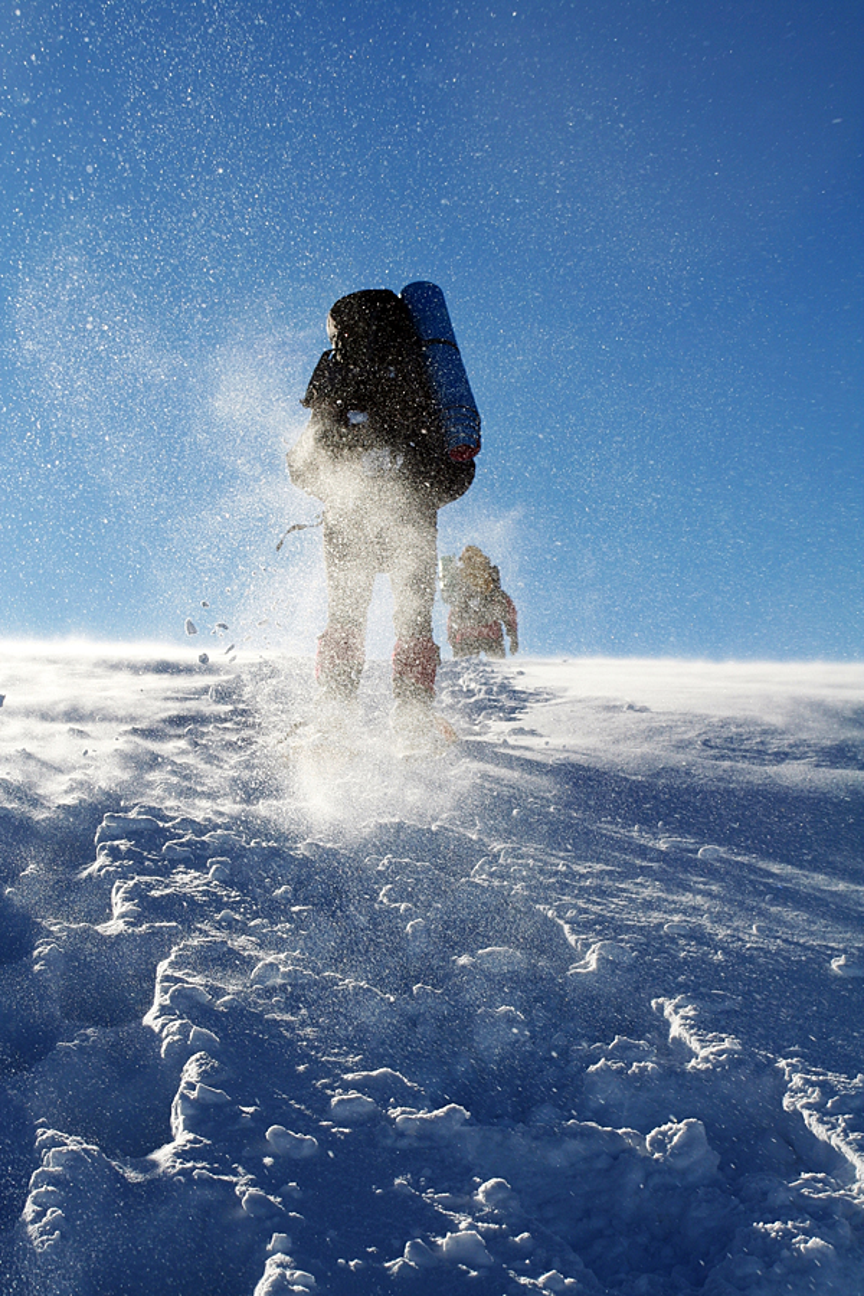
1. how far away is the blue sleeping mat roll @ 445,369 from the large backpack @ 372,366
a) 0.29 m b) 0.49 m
a
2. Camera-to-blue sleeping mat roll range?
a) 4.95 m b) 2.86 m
b
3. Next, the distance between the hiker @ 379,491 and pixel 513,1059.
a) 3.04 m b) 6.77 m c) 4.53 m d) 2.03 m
d
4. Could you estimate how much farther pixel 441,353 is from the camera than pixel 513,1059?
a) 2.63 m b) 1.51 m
b
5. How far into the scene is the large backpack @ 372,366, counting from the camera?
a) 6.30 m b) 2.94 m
b
